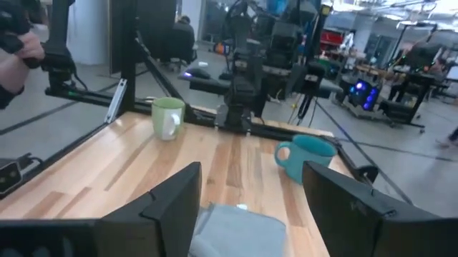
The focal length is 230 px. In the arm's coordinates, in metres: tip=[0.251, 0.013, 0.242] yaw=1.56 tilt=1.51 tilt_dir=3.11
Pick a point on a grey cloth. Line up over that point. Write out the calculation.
Grey cloth: pixel (237, 233)
Where the gripper would land: below the image
Gap right in the image: about 0.062 m
Gap up in the image: about 0.193 m
Image right, in the arm's axes = (cos(yaw), sin(yaw)) = (cos(1.56), sin(1.56)) = (0.011, 1.000)
Image up, in the arm's axes = (-sin(yaw), cos(yaw)) = (-1.000, 0.011)
Move = gap right * image right + gap up * image up = 0.062 * (0.011, 1.000) + 0.193 * (-1.000, 0.011) = (-0.192, 0.064) m
Target = tip + move = (0.251, 0.013) + (-0.192, 0.064) = (0.059, 0.077) m
Distance to move = sqrt((-0.192)^2 + 0.064^2) = 0.202 m
Already lined up (within 0.02 m)? 0.202 >= 0.02, so no
